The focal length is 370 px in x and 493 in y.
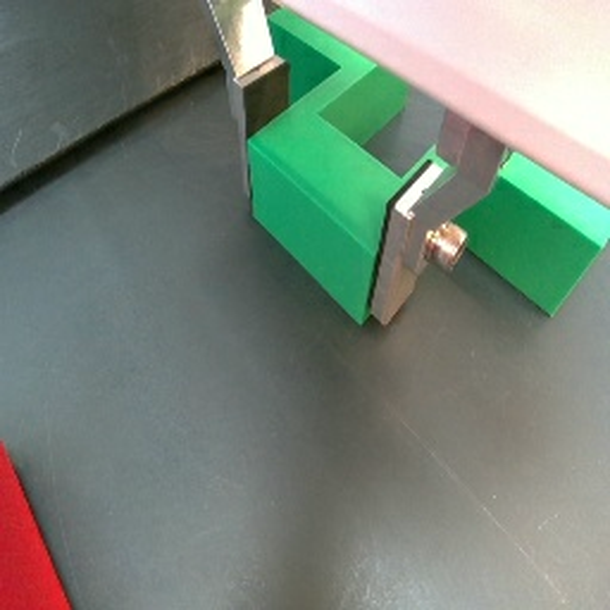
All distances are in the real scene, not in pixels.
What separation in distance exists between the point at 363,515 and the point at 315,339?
4.8 centimetres

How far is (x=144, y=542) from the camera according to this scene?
0.11 meters

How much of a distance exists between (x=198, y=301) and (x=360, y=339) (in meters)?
0.06

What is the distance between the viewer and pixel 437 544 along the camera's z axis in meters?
0.11

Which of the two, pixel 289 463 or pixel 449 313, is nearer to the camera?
pixel 289 463

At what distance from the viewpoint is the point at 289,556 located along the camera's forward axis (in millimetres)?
106

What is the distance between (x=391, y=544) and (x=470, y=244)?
9.8 cm

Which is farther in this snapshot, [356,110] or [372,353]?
[356,110]

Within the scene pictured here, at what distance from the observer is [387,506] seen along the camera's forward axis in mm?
112

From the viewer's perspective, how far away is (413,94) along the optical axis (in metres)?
0.21

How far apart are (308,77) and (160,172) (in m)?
0.09

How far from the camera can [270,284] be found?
0.485 ft

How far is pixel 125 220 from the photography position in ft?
0.53

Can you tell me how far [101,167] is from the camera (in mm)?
178

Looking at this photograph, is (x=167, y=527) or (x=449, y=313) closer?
(x=167, y=527)

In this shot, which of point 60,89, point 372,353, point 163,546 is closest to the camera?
point 163,546

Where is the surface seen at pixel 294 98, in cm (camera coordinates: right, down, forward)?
(-0.2, -8.9, 21.1)

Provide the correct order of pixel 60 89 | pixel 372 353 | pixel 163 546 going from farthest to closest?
pixel 60 89 → pixel 372 353 → pixel 163 546

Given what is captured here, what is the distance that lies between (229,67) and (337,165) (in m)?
0.05

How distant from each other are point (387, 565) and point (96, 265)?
135mm

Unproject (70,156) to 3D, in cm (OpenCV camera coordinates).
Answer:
(-11.2, -5.6, 18.1)

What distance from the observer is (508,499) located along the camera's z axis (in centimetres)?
11.3

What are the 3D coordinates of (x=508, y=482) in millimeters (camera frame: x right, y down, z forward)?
(66, 41, 115)
